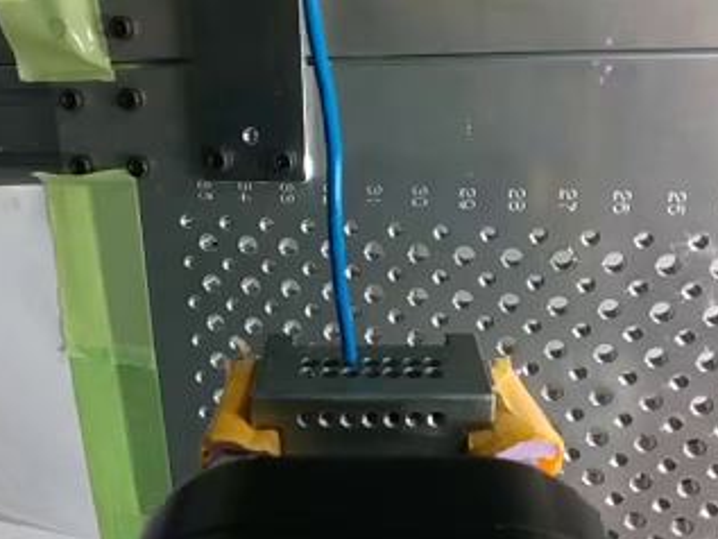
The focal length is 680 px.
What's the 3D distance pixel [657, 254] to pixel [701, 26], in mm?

About 85 mm.

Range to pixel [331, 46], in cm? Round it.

About 28 cm.

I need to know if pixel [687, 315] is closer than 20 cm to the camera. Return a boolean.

False

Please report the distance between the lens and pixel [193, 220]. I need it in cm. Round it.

About 32 cm.

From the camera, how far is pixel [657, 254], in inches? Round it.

About 11 in.

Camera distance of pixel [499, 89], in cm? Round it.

About 27 cm.

